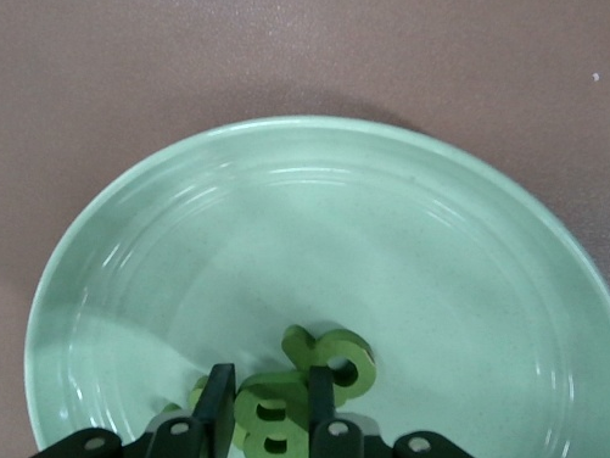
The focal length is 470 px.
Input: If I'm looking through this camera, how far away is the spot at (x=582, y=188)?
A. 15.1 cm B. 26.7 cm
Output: A.
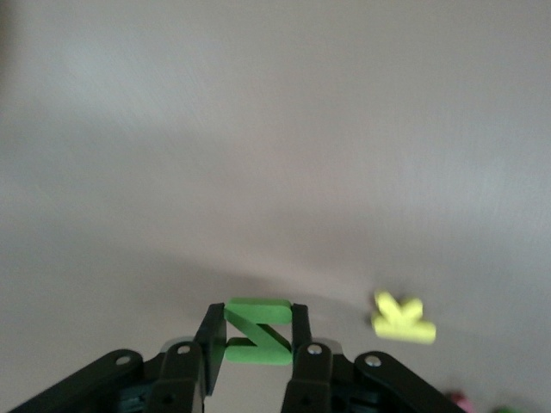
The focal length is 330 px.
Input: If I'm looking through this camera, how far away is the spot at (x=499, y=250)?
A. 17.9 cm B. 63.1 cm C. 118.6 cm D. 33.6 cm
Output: A.
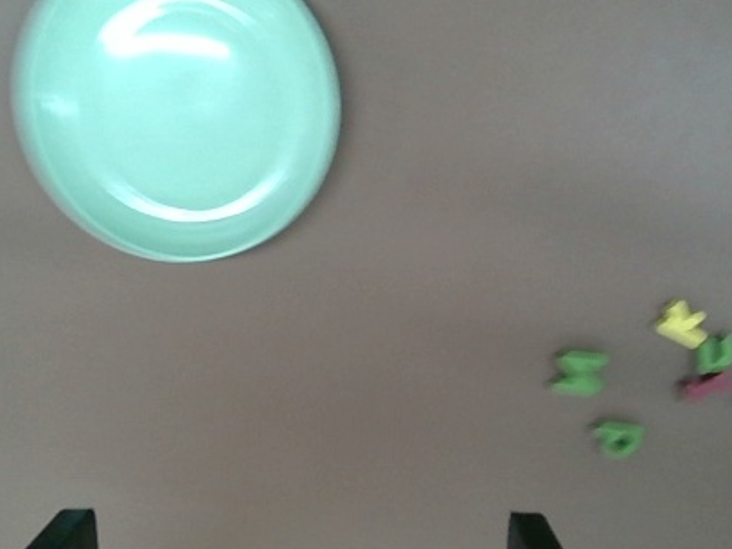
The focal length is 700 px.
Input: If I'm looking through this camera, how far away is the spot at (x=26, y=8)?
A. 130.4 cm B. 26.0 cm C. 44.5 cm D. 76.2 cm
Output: C.
